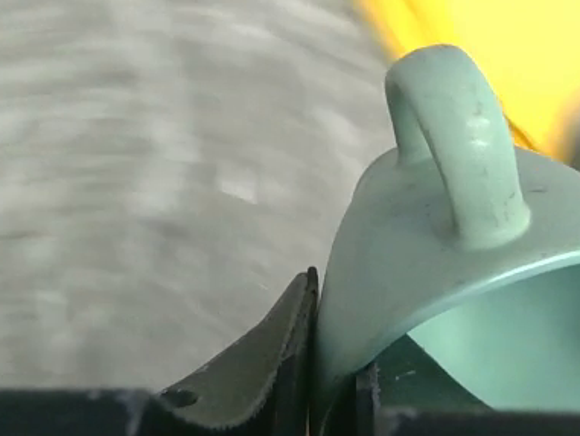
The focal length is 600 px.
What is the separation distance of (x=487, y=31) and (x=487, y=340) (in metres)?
0.374

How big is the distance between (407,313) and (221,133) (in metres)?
0.271

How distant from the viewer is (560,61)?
514 millimetres

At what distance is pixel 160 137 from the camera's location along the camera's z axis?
0.326 metres

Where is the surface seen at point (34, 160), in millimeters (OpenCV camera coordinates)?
(-116, -26, 290)

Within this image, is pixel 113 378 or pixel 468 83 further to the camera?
pixel 113 378

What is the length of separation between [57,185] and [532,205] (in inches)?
9.77

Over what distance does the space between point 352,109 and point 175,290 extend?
17.3 centimetres

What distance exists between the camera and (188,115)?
336 mm

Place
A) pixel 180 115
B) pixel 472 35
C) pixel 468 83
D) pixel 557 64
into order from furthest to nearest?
pixel 557 64
pixel 472 35
pixel 180 115
pixel 468 83

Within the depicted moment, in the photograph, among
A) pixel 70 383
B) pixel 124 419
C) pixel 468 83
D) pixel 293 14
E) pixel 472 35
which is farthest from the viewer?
pixel 472 35

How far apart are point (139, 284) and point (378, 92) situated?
0.215 meters

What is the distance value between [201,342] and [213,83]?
14.4 centimetres

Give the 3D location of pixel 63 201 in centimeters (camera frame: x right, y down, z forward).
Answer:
(-10.5, -0.8, 29.5)

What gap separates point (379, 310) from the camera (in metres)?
0.093

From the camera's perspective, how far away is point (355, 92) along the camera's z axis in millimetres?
408

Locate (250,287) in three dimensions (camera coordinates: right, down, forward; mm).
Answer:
(-22, 39, 346)

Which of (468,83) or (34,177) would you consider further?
(34,177)

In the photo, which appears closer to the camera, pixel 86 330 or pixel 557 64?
pixel 86 330

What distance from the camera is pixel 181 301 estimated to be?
0.322 m

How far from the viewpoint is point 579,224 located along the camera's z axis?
90 millimetres

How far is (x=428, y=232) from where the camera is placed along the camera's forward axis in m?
0.099

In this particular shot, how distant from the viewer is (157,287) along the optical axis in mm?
315
